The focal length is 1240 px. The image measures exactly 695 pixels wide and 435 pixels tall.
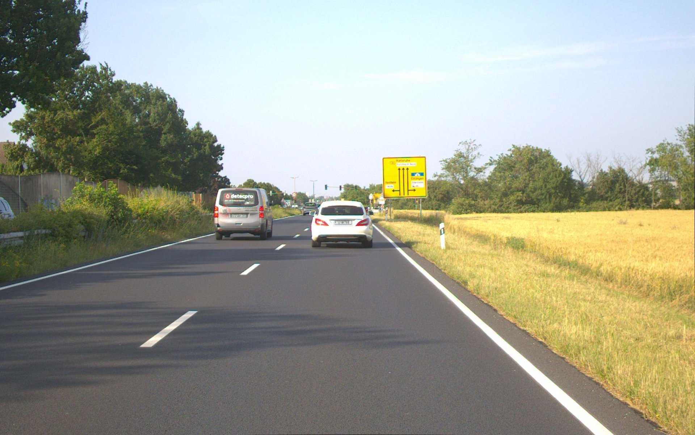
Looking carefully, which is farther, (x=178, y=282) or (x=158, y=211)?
(x=158, y=211)

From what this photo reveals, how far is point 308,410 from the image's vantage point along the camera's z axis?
8.99m

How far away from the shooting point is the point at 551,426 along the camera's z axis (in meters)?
8.36

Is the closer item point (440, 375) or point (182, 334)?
point (440, 375)

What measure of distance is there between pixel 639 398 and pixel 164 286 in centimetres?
1291

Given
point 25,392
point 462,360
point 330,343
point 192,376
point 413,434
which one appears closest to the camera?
point 413,434

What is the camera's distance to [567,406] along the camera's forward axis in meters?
9.16

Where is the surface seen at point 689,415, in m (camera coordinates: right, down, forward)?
(2.30, 1.34, 8.28)

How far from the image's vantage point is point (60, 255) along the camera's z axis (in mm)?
27745

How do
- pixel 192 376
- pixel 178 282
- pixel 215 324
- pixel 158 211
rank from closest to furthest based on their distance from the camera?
pixel 192 376 < pixel 215 324 < pixel 178 282 < pixel 158 211

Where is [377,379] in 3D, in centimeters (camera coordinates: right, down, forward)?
(27, 139, 1045)

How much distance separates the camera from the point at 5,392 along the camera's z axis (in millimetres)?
9624

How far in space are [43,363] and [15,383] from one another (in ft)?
3.95

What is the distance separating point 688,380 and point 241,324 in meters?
6.20

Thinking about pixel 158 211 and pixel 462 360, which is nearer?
pixel 462 360

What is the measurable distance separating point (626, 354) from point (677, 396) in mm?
2864

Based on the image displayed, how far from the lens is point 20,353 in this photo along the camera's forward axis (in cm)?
1204

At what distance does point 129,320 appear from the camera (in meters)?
15.2

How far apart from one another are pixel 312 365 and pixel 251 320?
4.07 metres

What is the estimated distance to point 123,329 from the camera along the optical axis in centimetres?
1417

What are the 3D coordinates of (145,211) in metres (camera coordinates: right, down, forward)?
(-7.27, -0.08, 45.21)

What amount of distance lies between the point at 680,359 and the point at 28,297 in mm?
10553

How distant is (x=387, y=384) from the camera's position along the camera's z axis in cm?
1029
